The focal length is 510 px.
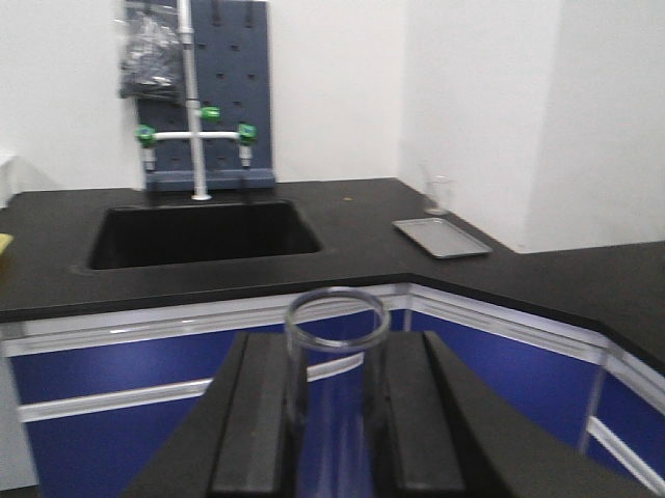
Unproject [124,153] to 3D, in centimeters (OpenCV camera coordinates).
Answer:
(-62.4, -23.8, 154.5)

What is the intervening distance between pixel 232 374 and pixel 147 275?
38.77 inches

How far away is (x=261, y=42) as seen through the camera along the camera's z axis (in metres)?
1.517

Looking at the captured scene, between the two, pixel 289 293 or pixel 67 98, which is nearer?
pixel 289 293

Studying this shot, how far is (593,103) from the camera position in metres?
1.103

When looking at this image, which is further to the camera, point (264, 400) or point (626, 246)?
point (626, 246)

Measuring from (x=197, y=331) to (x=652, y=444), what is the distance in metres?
0.830

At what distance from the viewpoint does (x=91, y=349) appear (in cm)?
96.1

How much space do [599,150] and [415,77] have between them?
65.5cm

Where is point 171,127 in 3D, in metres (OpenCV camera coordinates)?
(-0.476, -0.313, 1.528)

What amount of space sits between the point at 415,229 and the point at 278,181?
1.893 ft

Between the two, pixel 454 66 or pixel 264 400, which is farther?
pixel 454 66

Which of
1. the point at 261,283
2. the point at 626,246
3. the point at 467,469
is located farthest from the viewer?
the point at 626,246

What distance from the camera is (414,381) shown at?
94 millimetres

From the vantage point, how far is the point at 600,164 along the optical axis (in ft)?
3.814

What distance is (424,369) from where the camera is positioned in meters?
0.097

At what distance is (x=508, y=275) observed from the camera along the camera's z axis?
1.080 meters

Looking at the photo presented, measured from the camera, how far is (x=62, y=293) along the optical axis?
0.938 m

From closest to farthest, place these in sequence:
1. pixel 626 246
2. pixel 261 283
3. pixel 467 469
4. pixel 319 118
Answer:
pixel 467 469 → pixel 261 283 → pixel 626 246 → pixel 319 118

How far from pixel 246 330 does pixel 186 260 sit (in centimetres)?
53.2

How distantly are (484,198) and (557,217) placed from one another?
18.7 cm

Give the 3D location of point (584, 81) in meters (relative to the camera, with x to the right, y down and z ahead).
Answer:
(0.524, -0.315, 1.080)

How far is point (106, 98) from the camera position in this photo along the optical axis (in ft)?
4.861
